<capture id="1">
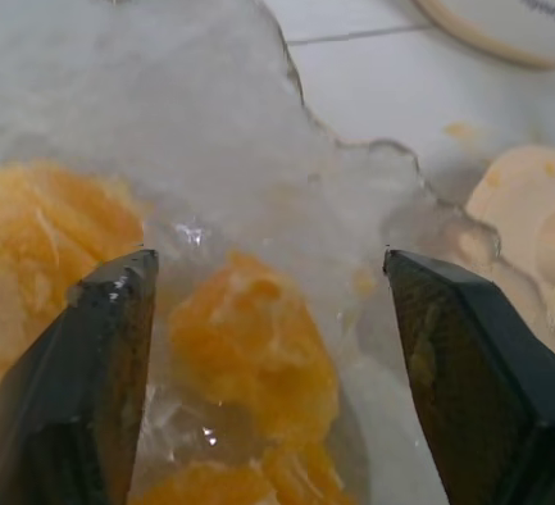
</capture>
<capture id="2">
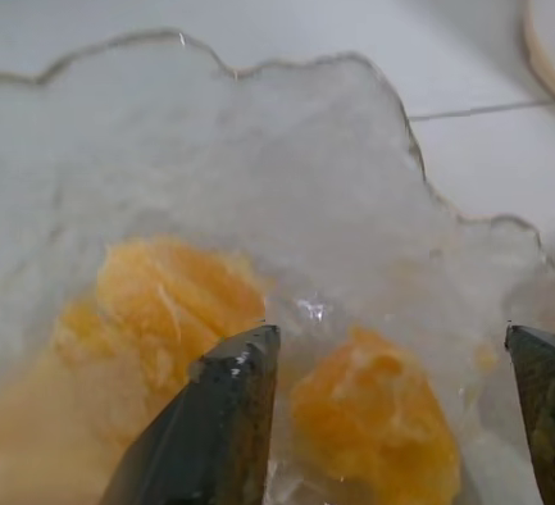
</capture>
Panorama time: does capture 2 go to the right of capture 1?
no
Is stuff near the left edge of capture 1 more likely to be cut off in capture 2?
no
